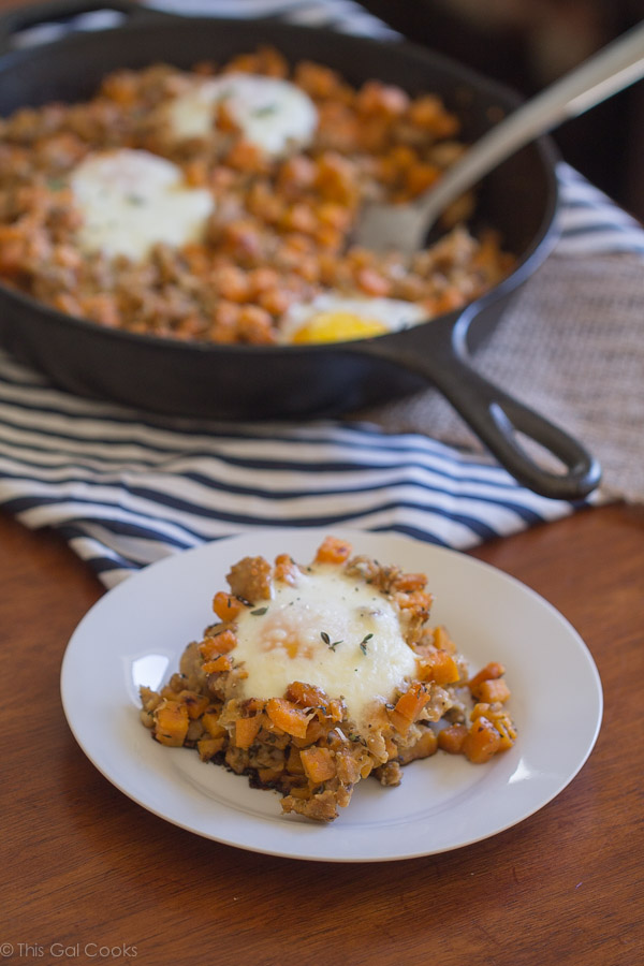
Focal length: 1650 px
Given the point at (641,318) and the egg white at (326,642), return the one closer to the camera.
The egg white at (326,642)
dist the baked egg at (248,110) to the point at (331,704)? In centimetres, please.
Roughly 50.6cm
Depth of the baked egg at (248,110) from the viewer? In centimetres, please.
Roughly 97.2cm
